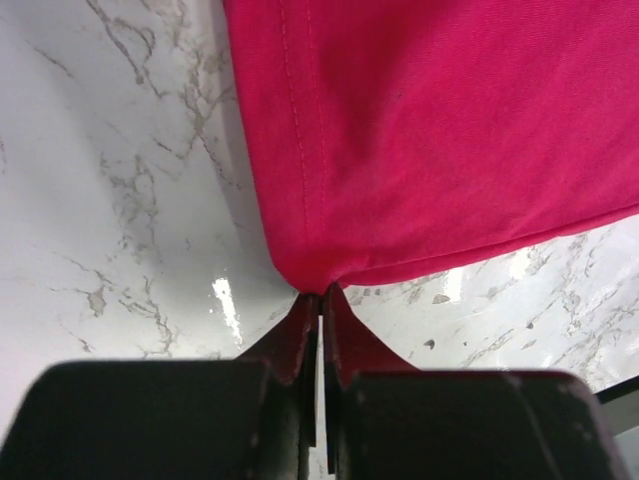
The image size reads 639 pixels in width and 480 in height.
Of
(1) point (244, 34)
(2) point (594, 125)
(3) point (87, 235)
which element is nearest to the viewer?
(1) point (244, 34)

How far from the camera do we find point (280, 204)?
0.398ft

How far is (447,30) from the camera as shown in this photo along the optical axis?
104 mm

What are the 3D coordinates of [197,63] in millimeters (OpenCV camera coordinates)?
(-31, -43, 95)

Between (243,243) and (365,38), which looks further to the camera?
(243,243)

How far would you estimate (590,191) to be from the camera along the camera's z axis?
6.47 inches

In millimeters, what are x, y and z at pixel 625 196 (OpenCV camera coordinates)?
(135, -20, 174)

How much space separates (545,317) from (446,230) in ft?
0.42

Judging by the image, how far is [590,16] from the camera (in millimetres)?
119

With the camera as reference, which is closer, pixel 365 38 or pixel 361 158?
pixel 365 38

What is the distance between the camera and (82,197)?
10.5 centimetres

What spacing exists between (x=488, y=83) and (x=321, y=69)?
0.179 feet

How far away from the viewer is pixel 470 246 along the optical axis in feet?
0.53

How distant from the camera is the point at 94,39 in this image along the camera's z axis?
0.09m

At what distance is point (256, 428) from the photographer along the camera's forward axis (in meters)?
0.03

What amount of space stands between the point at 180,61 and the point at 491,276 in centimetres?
16.1

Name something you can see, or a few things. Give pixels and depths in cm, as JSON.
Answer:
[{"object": "cloth", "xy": [419, 140], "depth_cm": 12.3}]

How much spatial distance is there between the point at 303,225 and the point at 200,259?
0.04 m
